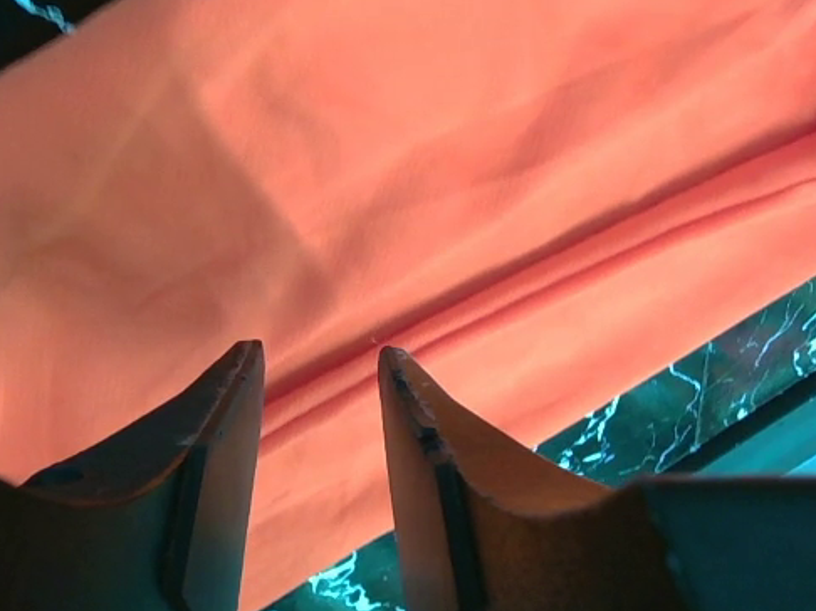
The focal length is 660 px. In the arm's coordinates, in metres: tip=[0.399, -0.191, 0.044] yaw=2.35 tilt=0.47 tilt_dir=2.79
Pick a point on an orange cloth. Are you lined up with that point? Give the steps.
Orange cloth: at (496, 120)
Where the gripper would land: (276, 286)
Offset right in the picture ≈ 0.058 m
Offset up in the picture ≈ 0.036 m
Picture right, in the arm's axes = (cos(yaw), sin(yaw)) = (cos(2.35), sin(2.35)) = (-0.703, 0.711)
Picture up, in the arm's axes = (-sin(yaw), cos(yaw)) = (-0.711, -0.703)
Move = offset right × picture right + offset up × picture up = 0.058 × (-0.703, 0.711) + 0.036 × (-0.711, -0.703) = (-0.066, 0.016) m
New position = tip + move = (0.399, -0.191) + (-0.066, 0.016) = (0.333, -0.175) m
Length of the move = √((-0.066)² + 0.016²) = 0.068 m
Lined up (within 0.02 m)? 0.068 ≥ 0.02, so no
